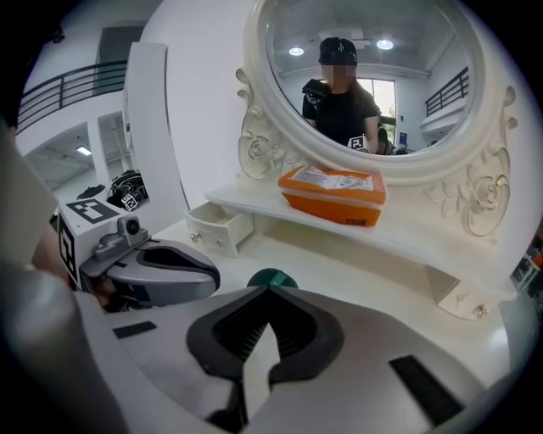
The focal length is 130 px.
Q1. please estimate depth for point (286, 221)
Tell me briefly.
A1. Close to 34.8 cm.

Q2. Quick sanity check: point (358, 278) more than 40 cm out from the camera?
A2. nope

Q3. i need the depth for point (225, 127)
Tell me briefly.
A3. Depth: 37.5 cm.

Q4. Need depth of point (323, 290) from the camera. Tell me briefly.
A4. 17.7 cm.

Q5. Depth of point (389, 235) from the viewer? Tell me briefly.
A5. About 13.6 cm from the camera.

